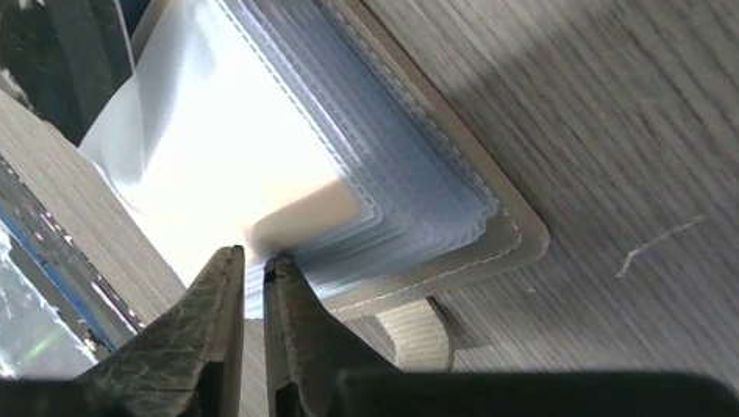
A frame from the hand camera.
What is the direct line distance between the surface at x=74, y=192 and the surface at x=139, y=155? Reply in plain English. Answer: About 0.119 m.
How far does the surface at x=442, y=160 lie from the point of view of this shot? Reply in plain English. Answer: The surface at x=442, y=160 sits about 0.119 m away.
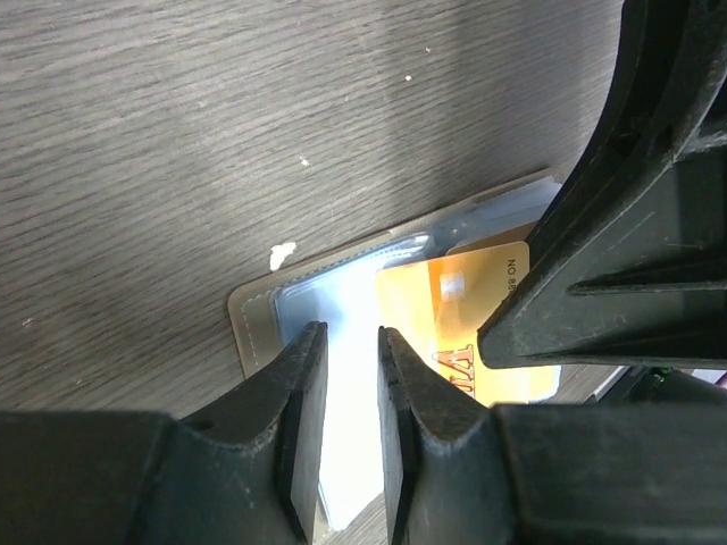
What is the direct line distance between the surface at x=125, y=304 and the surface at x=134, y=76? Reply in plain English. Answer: About 0.052 m.
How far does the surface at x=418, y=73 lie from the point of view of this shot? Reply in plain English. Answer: The surface at x=418, y=73 sits about 0.155 m away.
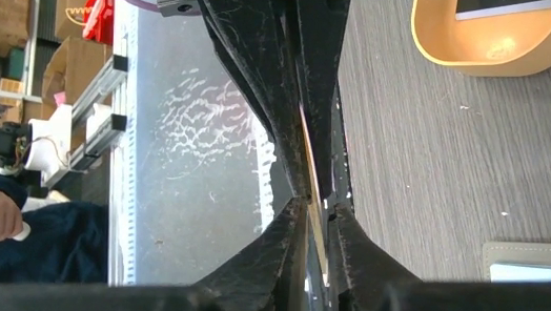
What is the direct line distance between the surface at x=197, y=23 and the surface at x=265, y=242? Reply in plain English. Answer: About 0.594 m.
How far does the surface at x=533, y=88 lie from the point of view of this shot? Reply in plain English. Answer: The surface at x=533, y=88 sits about 0.268 m away.
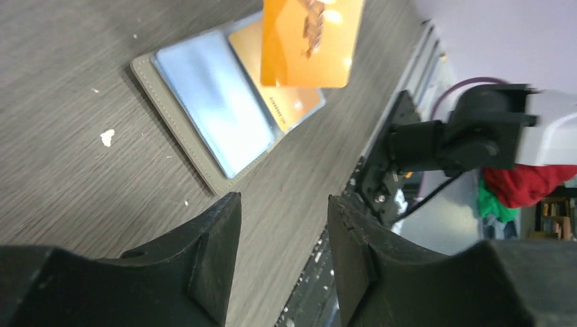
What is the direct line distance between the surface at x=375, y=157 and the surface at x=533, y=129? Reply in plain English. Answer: About 0.152 m.
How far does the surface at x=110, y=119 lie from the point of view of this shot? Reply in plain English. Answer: The surface at x=110, y=119 sits about 0.173 m away.
